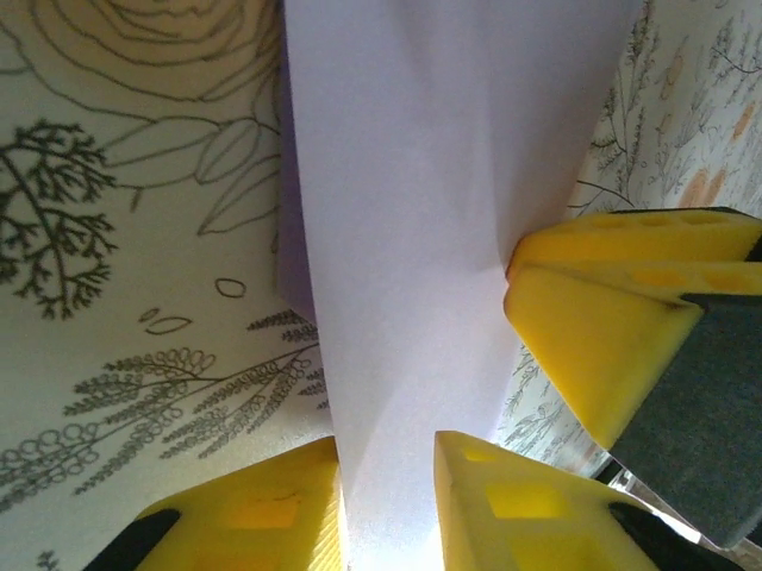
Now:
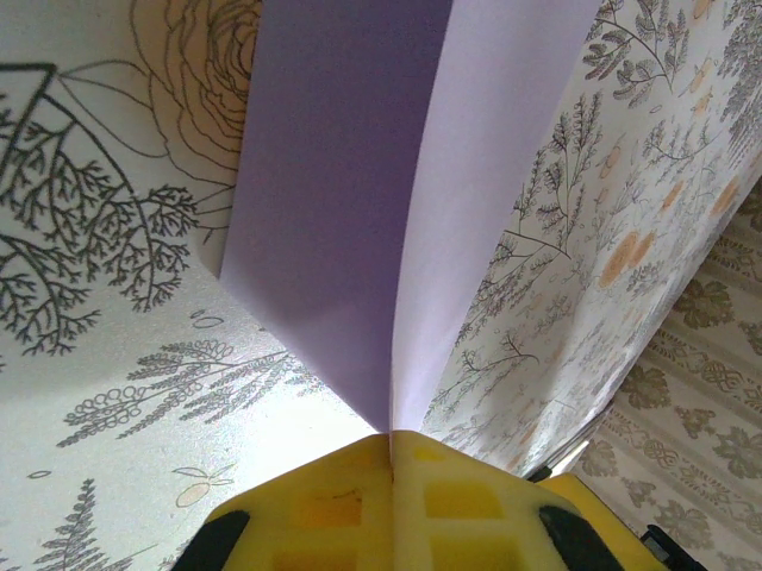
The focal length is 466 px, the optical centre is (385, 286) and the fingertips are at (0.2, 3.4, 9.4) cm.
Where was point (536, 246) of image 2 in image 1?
[592, 193]
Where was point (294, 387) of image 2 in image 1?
[312, 398]
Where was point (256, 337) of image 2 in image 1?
[244, 338]
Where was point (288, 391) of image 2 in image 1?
[306, 404]
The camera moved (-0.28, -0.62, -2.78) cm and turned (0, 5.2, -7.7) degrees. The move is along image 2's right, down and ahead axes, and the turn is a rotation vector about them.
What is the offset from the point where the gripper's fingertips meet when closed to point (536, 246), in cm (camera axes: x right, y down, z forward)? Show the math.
Match in image 1: (592, 193)
Lens distortion: small
Corrected for the turn = (592, 193) rotated by (0, -5.2, 7.7) degrees = (553, 221)
Parallax in y = 221 - 246 = -25 px
Pixels from centre = 221 - 286 = -65 px
Depth = (focal length × move down - pixels from centre × move ahead) / parallax = (466 × (-0.62) - (-65) × (-2.78)) / (-25) = (-288.92 - 180.7) / (-25) = -469.62 / (-25) = 18.8 cm
Right of the camera = (x - centre x) × depth / focal length = (536 - 385) × 18.8 / 466 = 6.1 cm
Down from the camera = (y - centre y) × depth / focal length = (246 - 286) × 18.8 / 466 = -1.6 cm
From the fingertips = (right, down, depth) - fingertips = (6.1, -1.6, 18.8) - (0.2, 3.4, 9.4) = (5.9, -5.0, 9.4) cm
Between the fingers? no
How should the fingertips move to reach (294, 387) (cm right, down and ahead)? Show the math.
Match in image 1: (312, 398)
Lens distortion: small
Corrected for the turn = (312, 398) rotated by (0, -5.2, 7.7) degrees = (253, 386)
Parallax in x = 253 - 294 = -41 px
Pixels from centre = 253 - 385 = -132 px
Depth = (focal length × move right - pixels from centre × move ahead) / parallax = (466 × (-0.28) - (-132) × (-2.78)) / (-41) = (-130.48 - 366.96) / (-41) = -497.44 / (-41) = 12.1 cm
Right of the camera = (x - centre x) × depth / focal length = (294 - 385) × 12.1 / 466 = -2.4 cm
Down from the camera = (y - centre y) × depth / focal length = (387 - 286) × 12.1 / 466 = 2.6 cm
From the fingertips = (right, down, depth) - fingertips = (-2.4, 2.6, 12.1) - (0.2, 3.4, 9.4) = (-2.6, -0.8, 2.7) cm
Between the fingers? no
